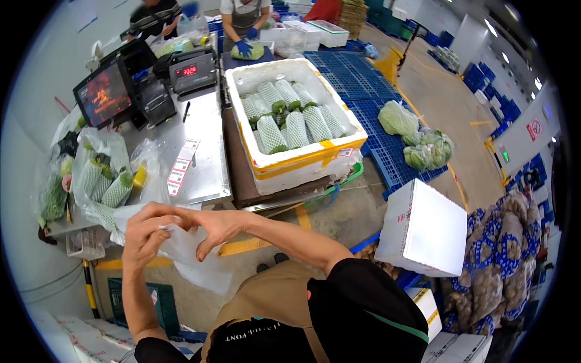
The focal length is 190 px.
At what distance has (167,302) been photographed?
99.3cm

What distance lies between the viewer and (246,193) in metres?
0.84

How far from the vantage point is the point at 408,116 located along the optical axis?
1542 mm

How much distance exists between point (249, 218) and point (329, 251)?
0.551 feet

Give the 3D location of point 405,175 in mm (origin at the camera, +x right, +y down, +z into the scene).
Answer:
(1158, -78, 1480)

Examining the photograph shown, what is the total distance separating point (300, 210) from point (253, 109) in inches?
34.18

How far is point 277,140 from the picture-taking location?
0.68 m

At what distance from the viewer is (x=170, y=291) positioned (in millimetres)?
1065

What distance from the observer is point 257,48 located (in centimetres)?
124.2

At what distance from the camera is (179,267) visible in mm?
544

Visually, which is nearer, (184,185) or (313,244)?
(313,244)

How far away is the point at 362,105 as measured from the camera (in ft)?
5.84

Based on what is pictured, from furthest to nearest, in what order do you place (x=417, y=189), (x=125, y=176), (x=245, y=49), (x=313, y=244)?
1. (x=245, y=49)
2. (x=417, y=189)
3. (x=125, y=176)
4. (x=313, y=244)

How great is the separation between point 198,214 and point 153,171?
493mm

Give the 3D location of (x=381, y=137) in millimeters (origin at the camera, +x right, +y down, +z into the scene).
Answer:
(988, -461, 1635)

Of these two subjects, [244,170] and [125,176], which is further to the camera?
[244,170]

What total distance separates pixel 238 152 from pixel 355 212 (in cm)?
104.7

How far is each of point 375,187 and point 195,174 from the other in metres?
1.49

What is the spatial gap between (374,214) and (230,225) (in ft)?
4.83

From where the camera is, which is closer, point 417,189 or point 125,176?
point 125,176

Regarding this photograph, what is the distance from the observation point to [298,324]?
18.9cm

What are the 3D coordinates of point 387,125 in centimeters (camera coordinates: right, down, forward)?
(105.8, -58.9, 159.8)

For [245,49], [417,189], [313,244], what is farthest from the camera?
[245,49]
